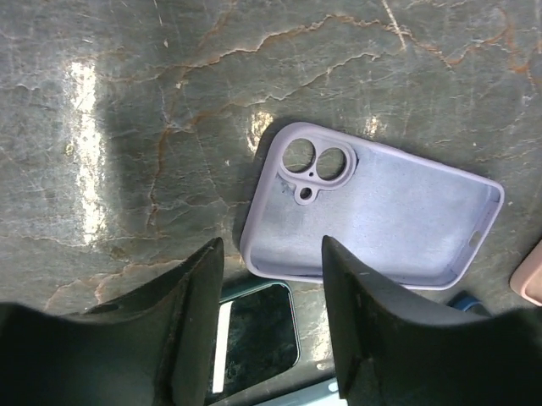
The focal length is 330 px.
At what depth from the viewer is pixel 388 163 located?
0.173m

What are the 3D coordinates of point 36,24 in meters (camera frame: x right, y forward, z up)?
(-0.077, 0.106, 0.058)

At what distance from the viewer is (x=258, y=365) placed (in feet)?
0.619

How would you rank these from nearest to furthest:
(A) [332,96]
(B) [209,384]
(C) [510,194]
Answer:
(A) [332,96]
(B) [209,384]
(C) [510,194]

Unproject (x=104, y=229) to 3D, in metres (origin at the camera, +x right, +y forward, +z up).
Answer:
(-0.072, 0.138, -0.010)

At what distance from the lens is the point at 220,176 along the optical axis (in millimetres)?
146

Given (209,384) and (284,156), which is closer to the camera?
(284,156)

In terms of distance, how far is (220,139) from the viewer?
140 mm

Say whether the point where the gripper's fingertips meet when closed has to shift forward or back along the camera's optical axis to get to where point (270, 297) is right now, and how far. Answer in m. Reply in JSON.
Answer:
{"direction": "forward", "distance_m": 0.022}

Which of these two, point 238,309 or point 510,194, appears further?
point 510,194

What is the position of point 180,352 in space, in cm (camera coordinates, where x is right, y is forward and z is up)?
(-2.3, 8.0, -3.6)

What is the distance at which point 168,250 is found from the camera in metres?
0.152

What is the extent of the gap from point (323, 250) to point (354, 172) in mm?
49

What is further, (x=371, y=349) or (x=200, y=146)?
(x=200, y=146)

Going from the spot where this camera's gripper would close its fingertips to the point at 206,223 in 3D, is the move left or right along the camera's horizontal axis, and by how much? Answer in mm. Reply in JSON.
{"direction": "left", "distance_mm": 30}

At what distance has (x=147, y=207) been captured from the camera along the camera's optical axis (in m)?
0.141

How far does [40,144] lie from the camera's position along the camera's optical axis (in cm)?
11.9

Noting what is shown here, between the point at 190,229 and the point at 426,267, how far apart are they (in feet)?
0.507

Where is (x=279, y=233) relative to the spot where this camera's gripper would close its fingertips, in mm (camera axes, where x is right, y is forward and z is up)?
(4, 18, 4)

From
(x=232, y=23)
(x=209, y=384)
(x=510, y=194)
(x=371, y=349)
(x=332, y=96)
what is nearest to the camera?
(x=371, y=349)

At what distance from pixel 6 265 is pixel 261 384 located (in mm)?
153

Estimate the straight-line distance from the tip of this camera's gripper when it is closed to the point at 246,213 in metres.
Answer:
0.020

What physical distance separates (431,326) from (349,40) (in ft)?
0.430

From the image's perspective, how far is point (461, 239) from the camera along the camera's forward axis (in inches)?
8.53

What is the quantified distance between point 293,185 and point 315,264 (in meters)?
0.050

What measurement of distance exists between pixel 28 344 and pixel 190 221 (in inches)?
4.50

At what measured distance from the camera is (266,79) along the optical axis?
0.447 feet
